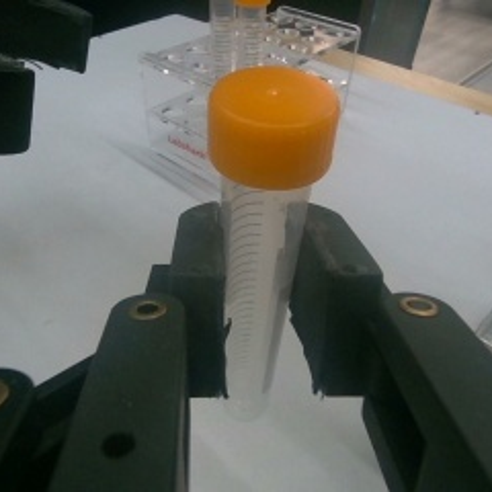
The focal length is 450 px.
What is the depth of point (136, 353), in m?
0.062
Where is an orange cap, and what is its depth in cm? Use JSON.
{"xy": [273, 126], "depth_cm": 5.8}
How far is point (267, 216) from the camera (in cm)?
7.3
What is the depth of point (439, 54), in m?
2.386
